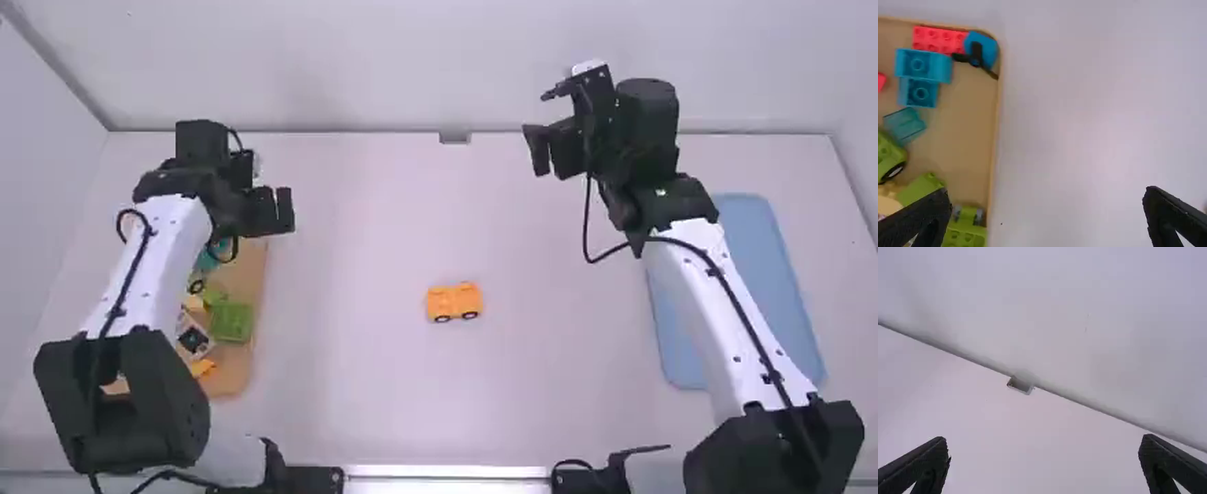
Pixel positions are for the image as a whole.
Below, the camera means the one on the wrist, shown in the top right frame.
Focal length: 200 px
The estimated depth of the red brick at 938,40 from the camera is 0.234 m.
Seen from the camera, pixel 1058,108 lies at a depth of 0.266 m.
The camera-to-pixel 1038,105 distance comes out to 0.264 m.
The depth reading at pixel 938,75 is 0.231 m.
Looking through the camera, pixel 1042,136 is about 0.266 m away.
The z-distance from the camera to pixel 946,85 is 0.250 m.
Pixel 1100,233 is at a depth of 0.278 m.
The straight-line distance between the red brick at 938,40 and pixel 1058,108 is 0.165 m.
